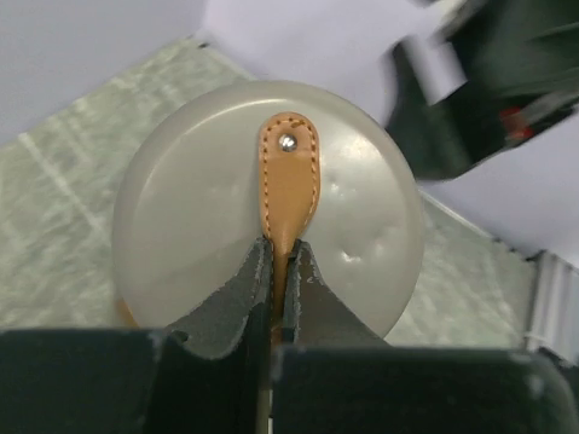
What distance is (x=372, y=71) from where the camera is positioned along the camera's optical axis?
728 millimetres

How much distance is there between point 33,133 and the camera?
1.964 feet

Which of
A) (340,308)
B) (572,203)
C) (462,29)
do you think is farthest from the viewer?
(572,203)

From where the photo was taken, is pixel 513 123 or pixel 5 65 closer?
pixel 513 123

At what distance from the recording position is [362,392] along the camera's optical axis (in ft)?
0.105

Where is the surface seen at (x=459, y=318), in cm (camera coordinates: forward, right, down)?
(65.4, 23.7, 14.1)

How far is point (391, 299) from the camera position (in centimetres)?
15.2

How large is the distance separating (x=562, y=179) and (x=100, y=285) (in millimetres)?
651

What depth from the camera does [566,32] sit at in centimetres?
19.6

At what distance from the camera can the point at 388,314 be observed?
15.3 cm

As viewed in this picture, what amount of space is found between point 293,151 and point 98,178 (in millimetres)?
509

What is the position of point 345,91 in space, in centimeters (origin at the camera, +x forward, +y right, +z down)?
(77.5, 9.3, -20.9)

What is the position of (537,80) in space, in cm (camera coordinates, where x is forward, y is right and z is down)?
(18.4, 10.0, -5.5)

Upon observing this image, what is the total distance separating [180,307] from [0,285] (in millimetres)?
434

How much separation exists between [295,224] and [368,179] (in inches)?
1.18

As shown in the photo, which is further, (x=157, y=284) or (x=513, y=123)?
(x=513, y=123)

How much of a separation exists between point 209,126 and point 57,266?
0.439 metres

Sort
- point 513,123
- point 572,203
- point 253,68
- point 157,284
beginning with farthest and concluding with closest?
point 253,68 > point 572,203 > point 513,123 > point 157,284

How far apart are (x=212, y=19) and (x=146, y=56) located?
147 millimetres

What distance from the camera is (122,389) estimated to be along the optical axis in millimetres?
33

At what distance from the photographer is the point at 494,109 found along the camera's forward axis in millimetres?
264

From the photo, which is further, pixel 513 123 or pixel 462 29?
pixel 462 29

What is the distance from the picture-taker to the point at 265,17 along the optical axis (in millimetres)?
759
